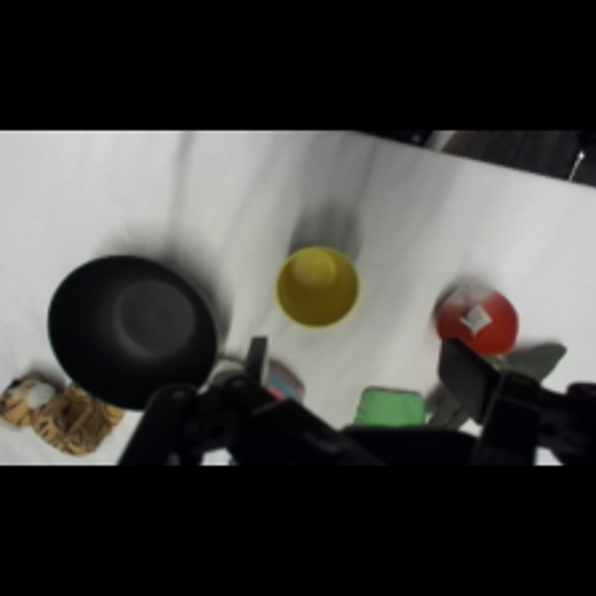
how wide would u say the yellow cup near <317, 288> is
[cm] My estimate is 8.5 centimetres.
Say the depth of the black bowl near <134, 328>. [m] The camera is 0.393 metres from the black bowl near <134, 328>.
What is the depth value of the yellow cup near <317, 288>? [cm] 37.7 centimetres or so.
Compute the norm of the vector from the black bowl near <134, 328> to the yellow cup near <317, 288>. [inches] It comes to 9.0 inches.
